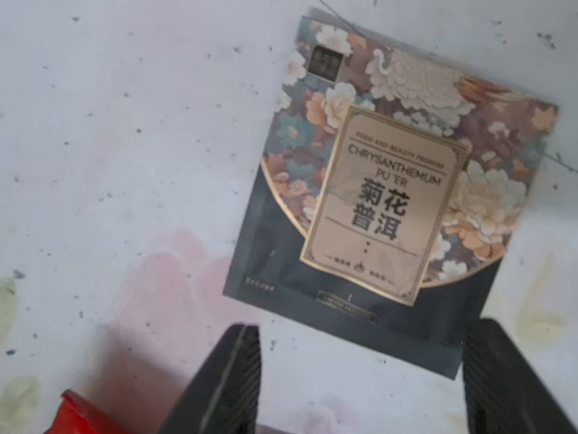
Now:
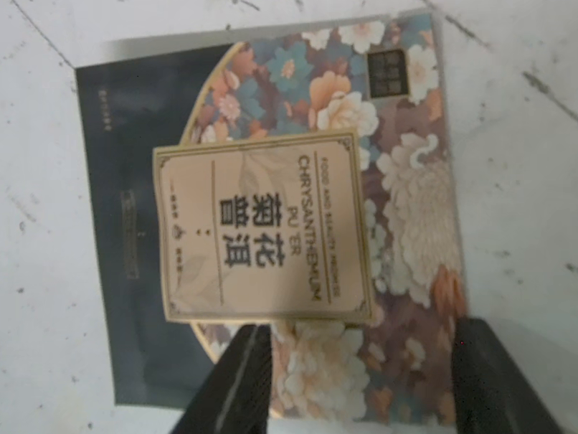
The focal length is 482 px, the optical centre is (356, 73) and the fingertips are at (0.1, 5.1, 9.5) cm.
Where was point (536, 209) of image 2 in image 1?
out of view
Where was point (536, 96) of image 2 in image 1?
out of view
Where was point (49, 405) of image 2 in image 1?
[99, 114]
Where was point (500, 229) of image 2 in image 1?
[499, 5]
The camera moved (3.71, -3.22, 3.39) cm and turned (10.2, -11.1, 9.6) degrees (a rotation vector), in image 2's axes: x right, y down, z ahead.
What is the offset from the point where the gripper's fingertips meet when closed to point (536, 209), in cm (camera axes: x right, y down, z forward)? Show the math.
In image 1: out of view, so can't triangulate
Estimated depth ~ 9.5 cm
Right of the camera ~ 3.6 cm
Down from the camera ~ 2.5 cm
Offset = (right, down, depth) - fingertips = (3.6, 2.5, 9.5) - (0.1, 5.1, 9.5) = (3.5, -2.6, 0.0) cm
Between the fingers? no
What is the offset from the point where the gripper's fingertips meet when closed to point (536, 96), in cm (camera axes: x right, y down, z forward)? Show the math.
In image 1: out of view, so can't triangulate
Estimated depth ~ 9.6 cm
Right of the camera = (x - centre x) * depth / focal length = (536 - 356) * 9.6 / 482 = 3.6 cm
Down from the camera = (y - centre y) * depth / focal length = (96 - 73) * 9.6 / 482 = 0.5 cm
Offset = (right, down, depth) - fingertips = (3.6, 0.5, 9.6) - (0.1, 5.1, 9.5) = (3.5, -4.6, 0.1) cm
Between the fingers? no
